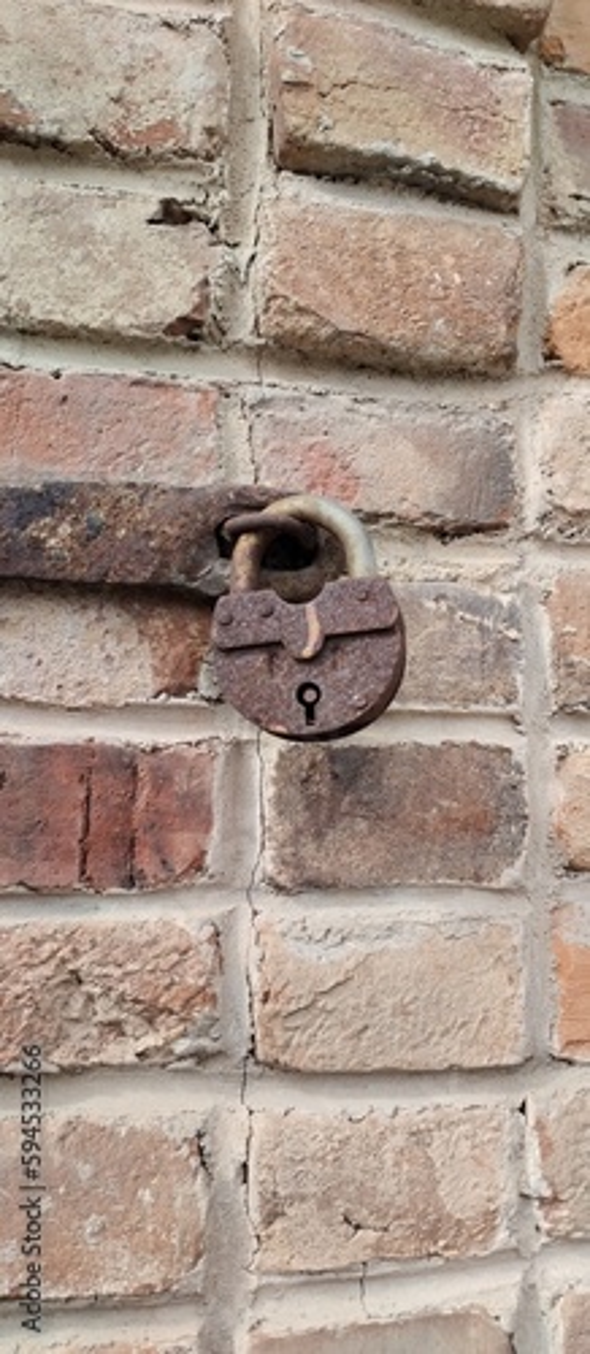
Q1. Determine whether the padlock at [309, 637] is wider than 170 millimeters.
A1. No

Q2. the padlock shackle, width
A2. Measured across, the padlock shackle comes to 58 millimeters.

